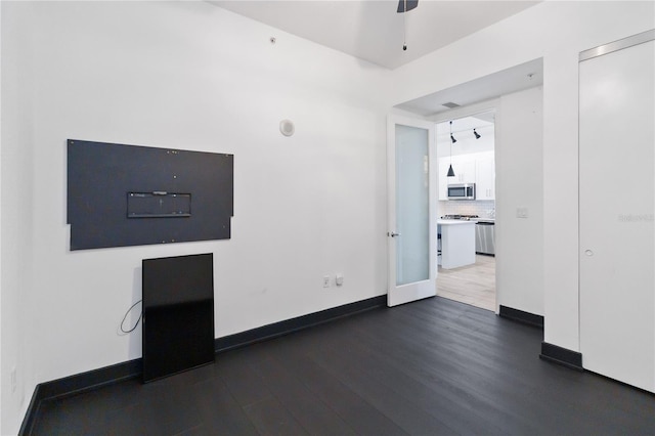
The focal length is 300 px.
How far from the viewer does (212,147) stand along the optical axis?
2719 millimetres

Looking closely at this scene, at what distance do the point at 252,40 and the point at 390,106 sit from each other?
1993 mm

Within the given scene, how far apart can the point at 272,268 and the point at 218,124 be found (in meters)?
1.48

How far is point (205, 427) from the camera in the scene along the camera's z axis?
182 cm

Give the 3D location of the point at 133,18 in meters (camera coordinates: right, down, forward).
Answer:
(-1.51, -1.55, 2.35)

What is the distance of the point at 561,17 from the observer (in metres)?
2.54

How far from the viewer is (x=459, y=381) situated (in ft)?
7.49

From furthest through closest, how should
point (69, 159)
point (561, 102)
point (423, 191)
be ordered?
point (423, 191), point (561, 102), point (69, 159)

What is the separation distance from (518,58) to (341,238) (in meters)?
2.50

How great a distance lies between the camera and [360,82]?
3775 millimetres

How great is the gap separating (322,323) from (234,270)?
4.04 ft

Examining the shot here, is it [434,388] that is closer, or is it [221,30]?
[434,388]

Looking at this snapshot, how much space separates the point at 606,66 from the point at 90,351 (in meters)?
4.43

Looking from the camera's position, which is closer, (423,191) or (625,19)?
(625,19)

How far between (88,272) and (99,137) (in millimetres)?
997

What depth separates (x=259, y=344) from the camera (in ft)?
9.62

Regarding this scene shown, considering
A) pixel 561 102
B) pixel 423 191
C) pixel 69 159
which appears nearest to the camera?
pixel 69 159

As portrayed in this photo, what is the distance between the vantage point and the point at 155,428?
5.96 ft

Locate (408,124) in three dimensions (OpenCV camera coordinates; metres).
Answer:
(1.11, -1.28, 4.11)

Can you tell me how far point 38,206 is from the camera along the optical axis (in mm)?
2029

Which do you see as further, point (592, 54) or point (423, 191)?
point (423, 191)

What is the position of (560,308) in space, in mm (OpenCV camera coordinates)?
(1983, 771, 2566)

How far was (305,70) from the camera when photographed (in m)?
3.29
